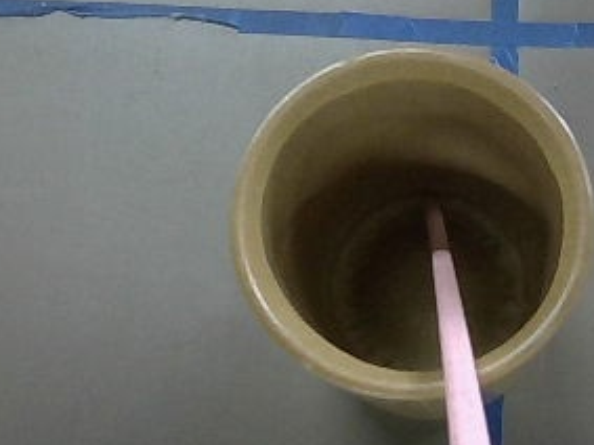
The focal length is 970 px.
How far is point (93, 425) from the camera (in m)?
0.337
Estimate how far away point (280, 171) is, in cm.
23.1
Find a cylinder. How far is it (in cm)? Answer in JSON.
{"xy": [391, 133], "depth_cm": 25.6}
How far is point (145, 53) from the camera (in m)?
0.374
